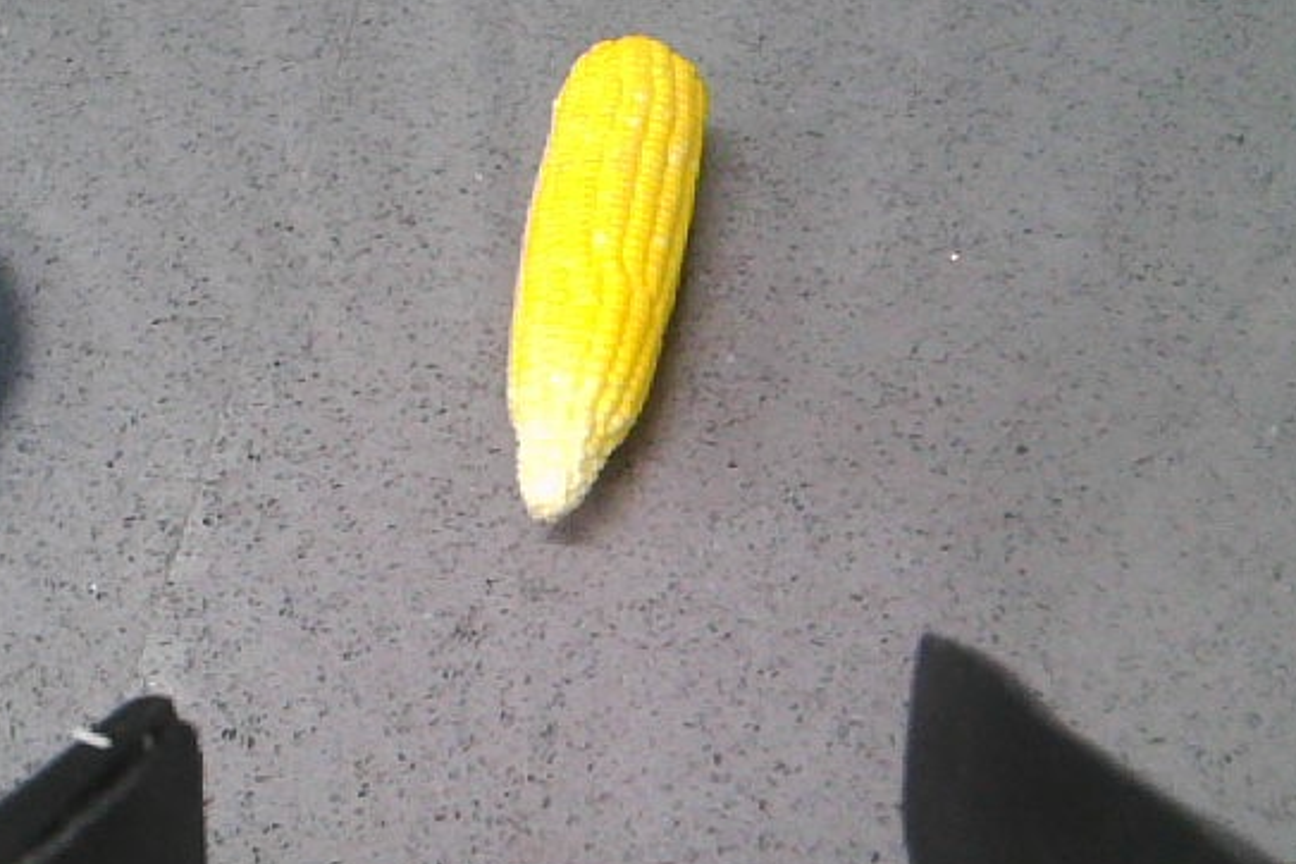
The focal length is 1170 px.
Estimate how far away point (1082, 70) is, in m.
0.451
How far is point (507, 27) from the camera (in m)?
0.481
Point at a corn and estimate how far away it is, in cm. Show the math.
Position in the image: (602, 251)
Endpoints: (521, 263), (673, 294)
Apparent span = sqrt((673 - 521)**2 + (294 - 263)**2) = 155 px
Physical span ~ 4.6 cm
Distance = focal length * physical span / apparent span = 1170 * 4.6 / 155 = 34.7 cm
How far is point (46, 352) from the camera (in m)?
0.377
